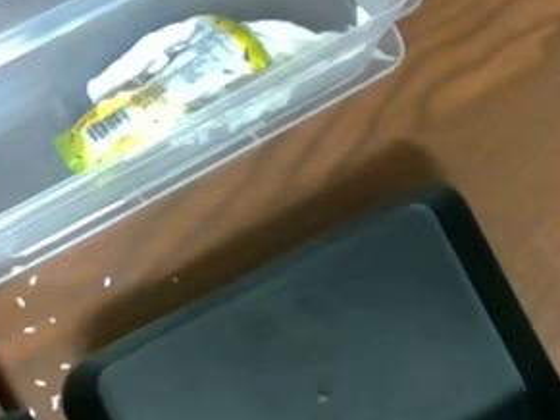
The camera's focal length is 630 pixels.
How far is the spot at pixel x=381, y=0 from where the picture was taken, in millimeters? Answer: 383 millimeters
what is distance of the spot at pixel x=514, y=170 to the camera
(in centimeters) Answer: 42.8 centimeters
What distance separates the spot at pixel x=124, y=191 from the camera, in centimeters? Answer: 41.2 centimeters
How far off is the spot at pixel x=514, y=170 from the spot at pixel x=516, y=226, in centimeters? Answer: 4.0 centimeters
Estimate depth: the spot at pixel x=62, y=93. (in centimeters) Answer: 42.5 centimeters
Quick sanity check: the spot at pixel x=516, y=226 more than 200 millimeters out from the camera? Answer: yes
